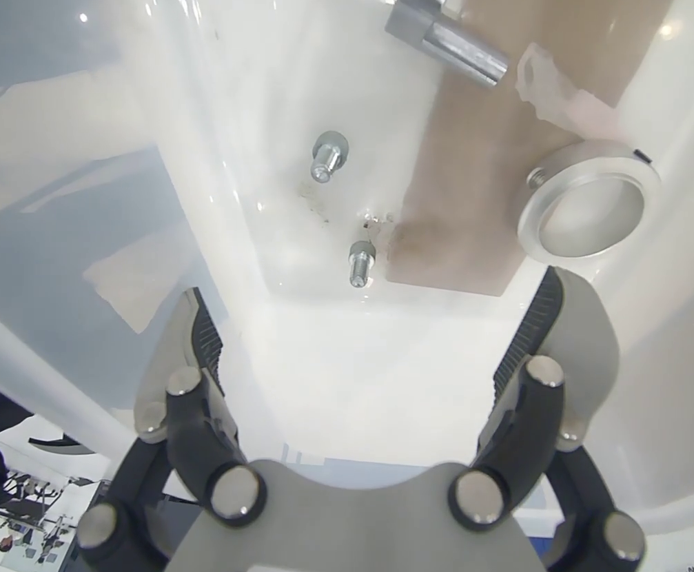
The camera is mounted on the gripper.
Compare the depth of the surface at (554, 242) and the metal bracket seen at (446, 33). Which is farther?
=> the surface at (554, 242)
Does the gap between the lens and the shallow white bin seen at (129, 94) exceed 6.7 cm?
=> yes
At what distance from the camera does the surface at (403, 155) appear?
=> 11.8 cm
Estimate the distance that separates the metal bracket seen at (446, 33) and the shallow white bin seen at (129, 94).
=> 10.2 cm
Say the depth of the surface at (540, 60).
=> 9.3 cm
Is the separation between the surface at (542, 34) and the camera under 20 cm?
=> yes
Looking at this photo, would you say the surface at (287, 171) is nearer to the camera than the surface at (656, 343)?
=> yes
